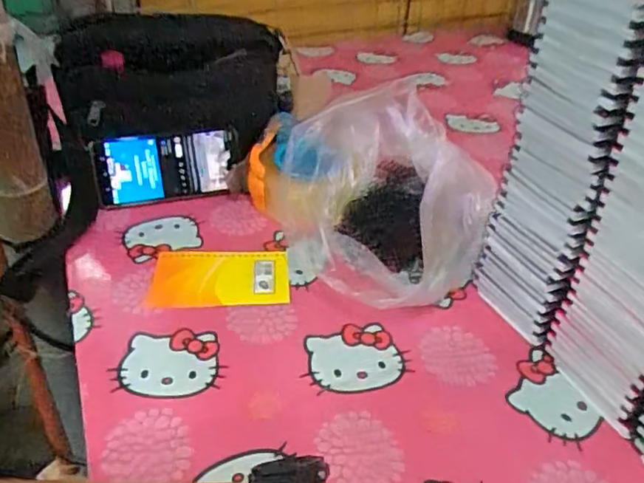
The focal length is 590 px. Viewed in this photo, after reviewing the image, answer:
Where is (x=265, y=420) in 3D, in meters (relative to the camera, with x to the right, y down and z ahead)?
(-0.043, 0.136, 0.448)

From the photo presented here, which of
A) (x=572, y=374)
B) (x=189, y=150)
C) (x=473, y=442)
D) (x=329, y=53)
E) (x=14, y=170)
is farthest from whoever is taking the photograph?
(x=329, y=53)

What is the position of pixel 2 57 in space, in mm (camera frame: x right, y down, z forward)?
(-273, -157, 502)

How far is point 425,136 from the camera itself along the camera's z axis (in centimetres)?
74.4

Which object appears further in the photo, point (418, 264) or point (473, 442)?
point (418, 264)

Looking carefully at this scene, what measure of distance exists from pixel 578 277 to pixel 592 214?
5.3cm

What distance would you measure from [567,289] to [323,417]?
0.222 meters

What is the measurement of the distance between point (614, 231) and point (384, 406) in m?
0.216

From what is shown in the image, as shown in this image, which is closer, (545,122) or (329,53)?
(545,122)

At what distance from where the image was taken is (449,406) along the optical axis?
46.4 centimetres

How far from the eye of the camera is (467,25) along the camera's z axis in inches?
58.27

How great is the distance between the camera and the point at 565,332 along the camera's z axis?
1.600 ft

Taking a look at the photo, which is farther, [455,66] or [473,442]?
[455,66]

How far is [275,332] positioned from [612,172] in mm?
298

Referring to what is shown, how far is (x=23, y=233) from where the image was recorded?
60.4cm

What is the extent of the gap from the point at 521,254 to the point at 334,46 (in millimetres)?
675

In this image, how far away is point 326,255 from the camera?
0.602 metres

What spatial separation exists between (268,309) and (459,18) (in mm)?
1186

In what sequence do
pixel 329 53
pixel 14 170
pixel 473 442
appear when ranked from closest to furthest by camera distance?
pixel 473 442 → pixel 14 170 → pixel 329 53

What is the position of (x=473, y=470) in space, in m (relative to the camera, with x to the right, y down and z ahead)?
(0.108, 0.163, 0.417)

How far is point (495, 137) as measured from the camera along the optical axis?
34.73 inches

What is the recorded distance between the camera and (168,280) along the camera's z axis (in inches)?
22.61

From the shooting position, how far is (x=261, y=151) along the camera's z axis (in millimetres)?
667
